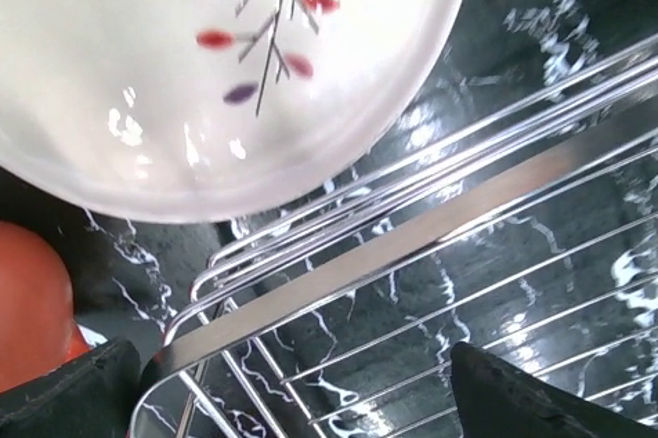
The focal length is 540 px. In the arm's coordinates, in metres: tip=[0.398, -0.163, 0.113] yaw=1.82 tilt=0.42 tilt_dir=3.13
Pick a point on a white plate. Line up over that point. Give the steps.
White plate: pixel (61, 57)
Going straight down, the gripper lands at: (275, 224)
Offset right in the image: about -0.076 m
Offset up in the image: about 0.069 m
Image right, in the arm's axes = (cos(yaw), sin(yaw)) = (cos(1.82), sin(1.82)) = (-0.247, 0.969)
Image up, in the arm's axes = (-sin(yaw), cos(yaw)) = (-0.969, -0.247)
Move = offset right * image right + offset up * image up = -0.076 * (-0.247, 0.969) + 0.069 * (-0.969, -0.247) = (-0.048, -0.091) m
New position = tip + move = (0.398, -0.163) + (-0.048, -0.091) = (0.350, -0.254) m
Distance to move = sqrt((-0.048)^2 + (-0.091)^2) = 0.103 m
Lined up before moving (within 0.02 m)? 0.103 >= 0.02, so no
